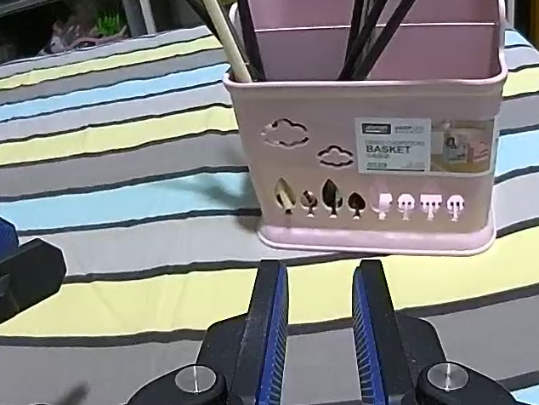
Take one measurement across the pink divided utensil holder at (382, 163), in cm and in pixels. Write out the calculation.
True size ≈ 13.7 cm
Edge pixels: (235, 112), (497, 112)
Size in the image = 497 − 235 = 262 px
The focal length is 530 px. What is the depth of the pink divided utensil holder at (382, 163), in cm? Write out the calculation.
Depth = focal length × true size / size in the image = 530 × 13.7 / 262 = 27.7 cm
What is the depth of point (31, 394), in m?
0.236
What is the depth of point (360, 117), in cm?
26.3
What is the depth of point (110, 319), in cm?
28.2
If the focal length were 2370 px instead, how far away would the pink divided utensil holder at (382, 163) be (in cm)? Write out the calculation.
Depth = focal length × true size / size in the image = 2370 × 13.7 / 262 = 123.9 cm
